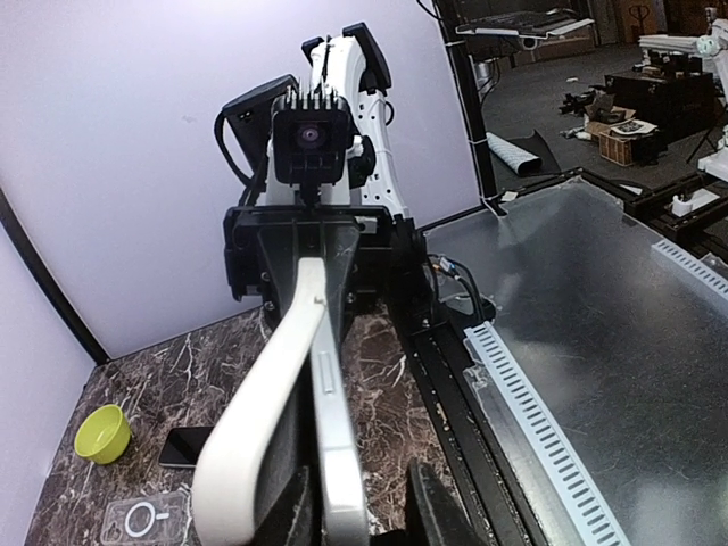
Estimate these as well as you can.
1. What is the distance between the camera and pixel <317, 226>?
about 208mm
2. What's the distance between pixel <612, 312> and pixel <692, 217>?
about 297mm
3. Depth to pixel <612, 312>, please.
about 458mm
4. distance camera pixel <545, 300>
about 526mm
